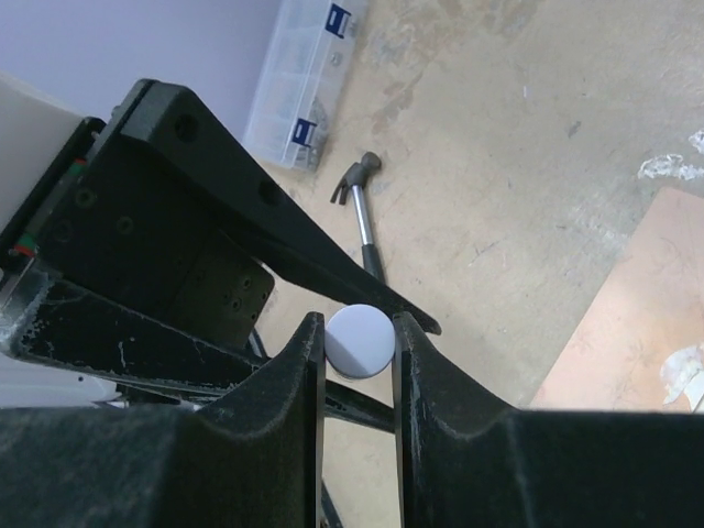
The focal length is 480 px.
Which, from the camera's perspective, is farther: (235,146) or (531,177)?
(531,177)

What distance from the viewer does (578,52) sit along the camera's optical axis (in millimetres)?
304

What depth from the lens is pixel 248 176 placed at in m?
0.151

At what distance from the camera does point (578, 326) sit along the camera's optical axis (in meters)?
0.277

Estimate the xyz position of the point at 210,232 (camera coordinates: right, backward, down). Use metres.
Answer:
(-0.049, -0.168, -0.011)

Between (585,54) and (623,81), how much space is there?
0.121 feet

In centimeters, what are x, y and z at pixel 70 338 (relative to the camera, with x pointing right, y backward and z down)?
(-7.2, -12.3, 1.9)

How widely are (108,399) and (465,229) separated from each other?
418 millimetres

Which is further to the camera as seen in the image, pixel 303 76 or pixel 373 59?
pixel 303 76

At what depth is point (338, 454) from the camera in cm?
43.7

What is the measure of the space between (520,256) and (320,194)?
273mm

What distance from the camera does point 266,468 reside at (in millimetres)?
62

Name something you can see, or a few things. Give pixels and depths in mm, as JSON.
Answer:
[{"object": "green glue stick", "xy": [360, 341], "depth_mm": 128}]

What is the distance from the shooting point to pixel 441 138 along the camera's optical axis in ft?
1.292

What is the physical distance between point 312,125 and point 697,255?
389 millimetres

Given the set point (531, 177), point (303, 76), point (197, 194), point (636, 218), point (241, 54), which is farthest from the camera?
point (241, 54)

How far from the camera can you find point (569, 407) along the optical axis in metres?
0.270

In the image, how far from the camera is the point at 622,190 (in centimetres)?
26.8
